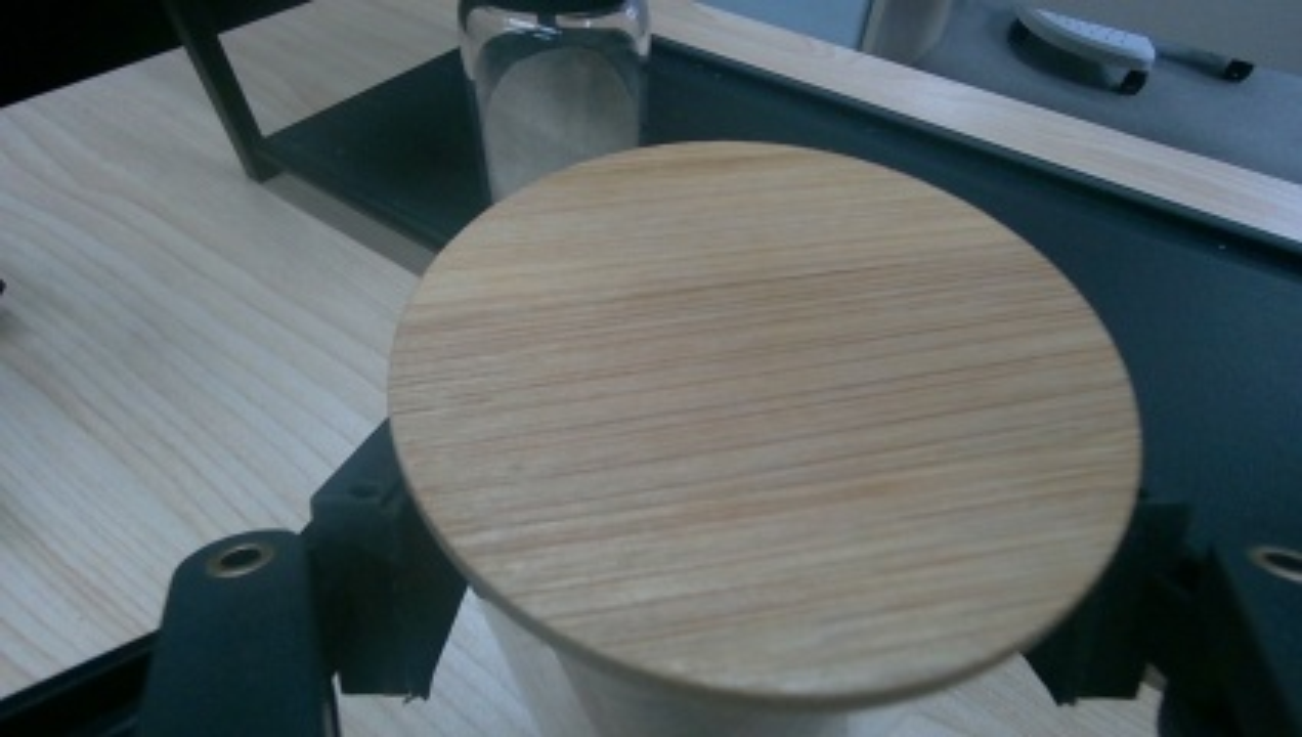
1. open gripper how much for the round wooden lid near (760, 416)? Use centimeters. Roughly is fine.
About 8 centimeters, judging by the image.
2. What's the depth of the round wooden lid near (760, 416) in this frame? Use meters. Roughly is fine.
Looks like 0.07 meters.
